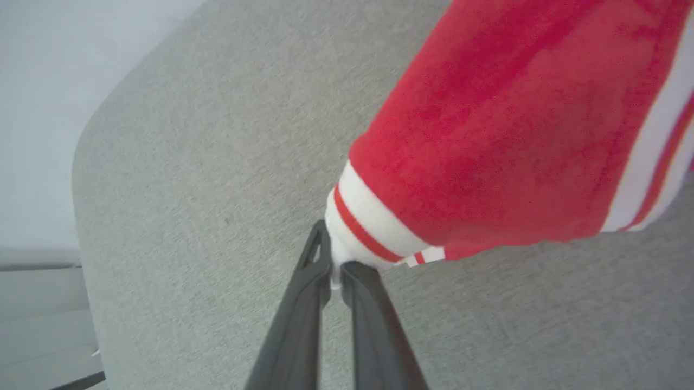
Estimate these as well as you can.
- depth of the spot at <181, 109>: 24.7 centimeters
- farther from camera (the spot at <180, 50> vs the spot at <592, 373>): the spot at <180, 50>
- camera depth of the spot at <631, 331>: 11.2 centimeters
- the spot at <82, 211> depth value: 28.2 centimeters
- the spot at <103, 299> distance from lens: 23.7 centimeters
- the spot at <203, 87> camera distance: 24.3 centimeters
